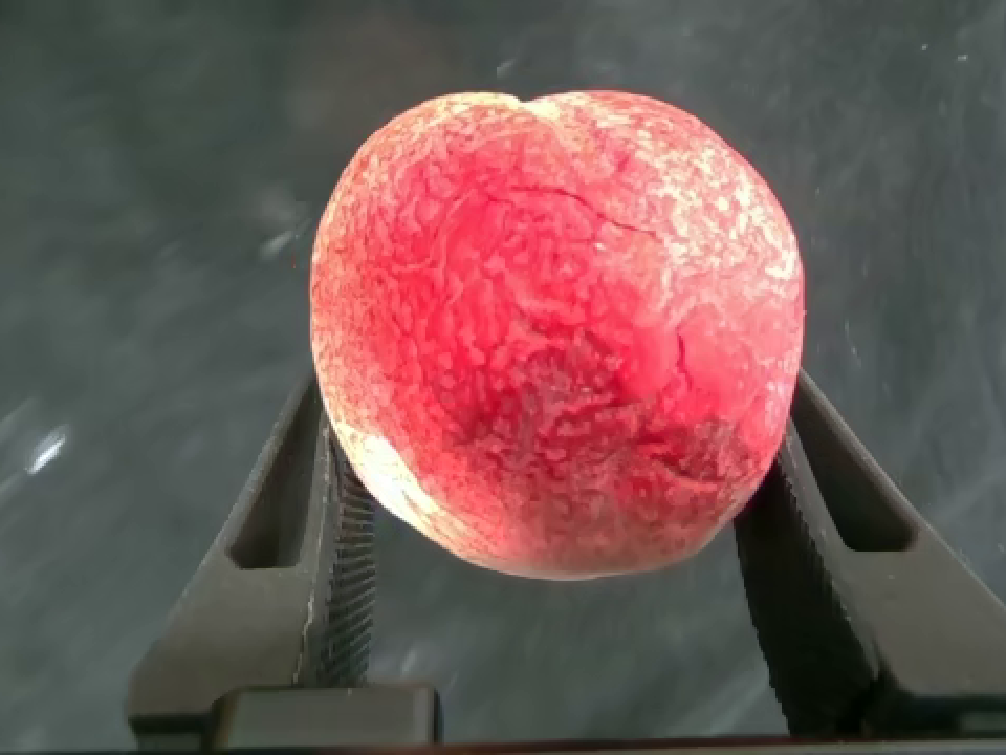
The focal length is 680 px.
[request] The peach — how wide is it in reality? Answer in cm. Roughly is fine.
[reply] 6 cm
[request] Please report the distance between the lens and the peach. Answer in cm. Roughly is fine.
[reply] 7 cm
